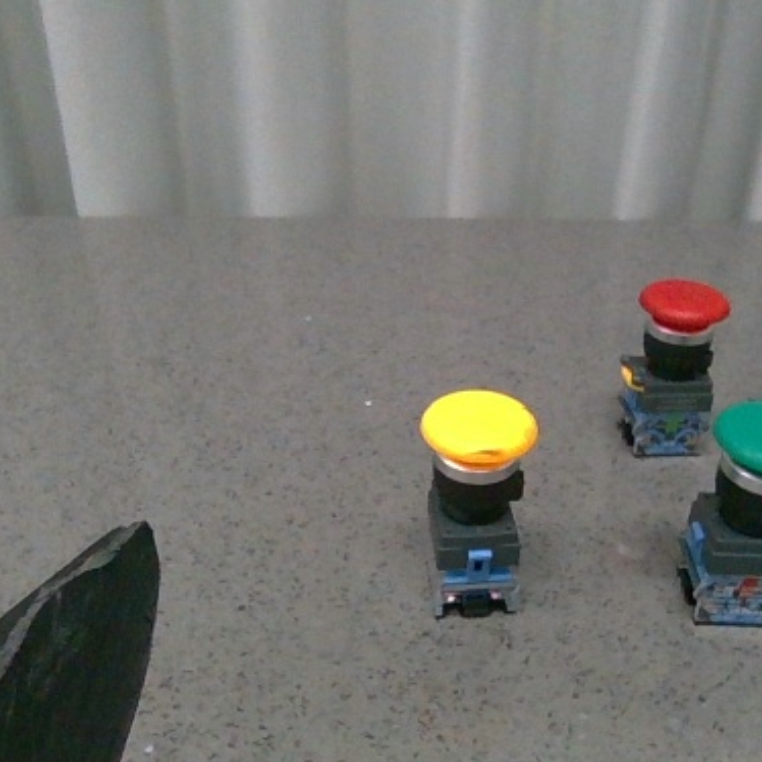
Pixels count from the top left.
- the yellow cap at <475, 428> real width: 1.5 inches
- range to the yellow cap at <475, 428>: 10.6 inches
